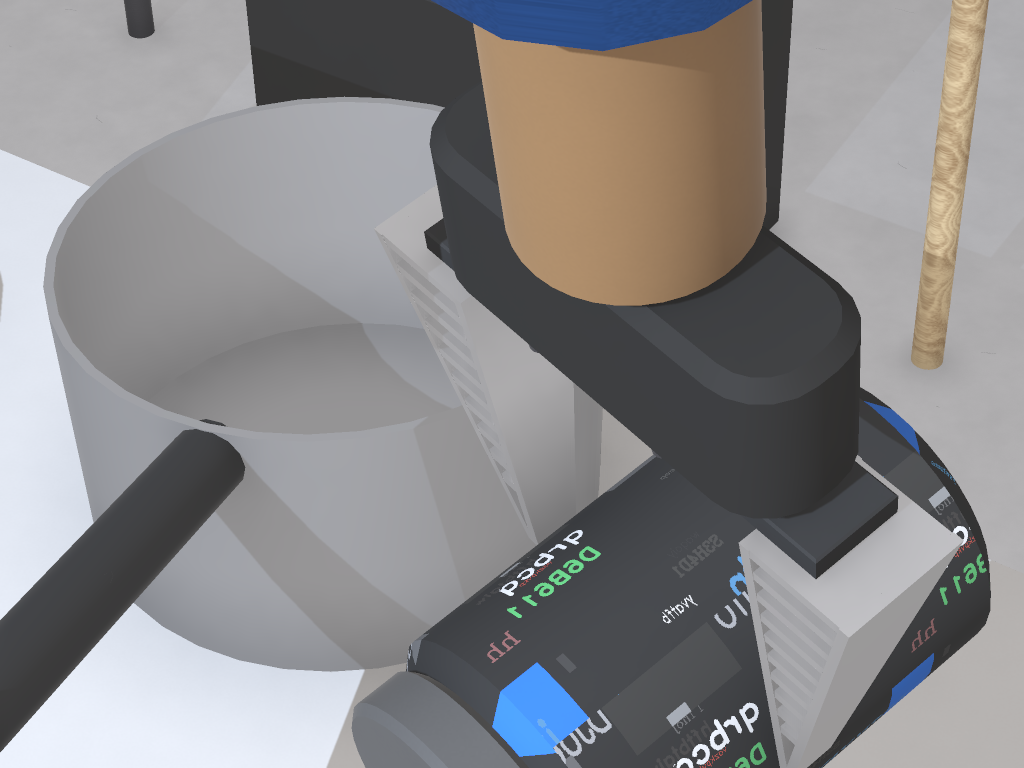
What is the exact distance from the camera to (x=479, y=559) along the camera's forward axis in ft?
2.34

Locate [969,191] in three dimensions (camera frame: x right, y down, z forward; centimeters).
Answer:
(43.8, -18.4, 231.3)

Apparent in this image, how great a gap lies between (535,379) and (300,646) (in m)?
0.24

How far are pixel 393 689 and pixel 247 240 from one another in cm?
33.6

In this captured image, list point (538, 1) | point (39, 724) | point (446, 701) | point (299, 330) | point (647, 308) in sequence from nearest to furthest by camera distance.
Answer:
point (538, 1)
point (647, 308)
point (446, 701)
point (39, 724)
point (299, 330)

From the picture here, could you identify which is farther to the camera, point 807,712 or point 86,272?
point 86,272

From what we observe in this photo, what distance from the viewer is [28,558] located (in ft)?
2.51

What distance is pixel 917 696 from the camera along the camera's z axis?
715 mm

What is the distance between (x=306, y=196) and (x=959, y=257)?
1503 millimetres

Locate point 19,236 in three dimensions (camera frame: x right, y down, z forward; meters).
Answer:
(-0.183, -0.055, 0.896)

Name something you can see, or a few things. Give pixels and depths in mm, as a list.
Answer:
- pot [270, 338]: 842 mm

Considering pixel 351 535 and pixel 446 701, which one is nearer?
pixel 446 701

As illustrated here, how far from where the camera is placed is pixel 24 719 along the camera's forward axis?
57.6 centimetres

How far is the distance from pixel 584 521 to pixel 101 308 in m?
0.29

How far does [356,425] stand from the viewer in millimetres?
806

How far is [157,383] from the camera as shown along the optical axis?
0.82 m

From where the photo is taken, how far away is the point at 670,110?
0.36 meters

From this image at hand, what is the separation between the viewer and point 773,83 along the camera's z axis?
7.051 ft
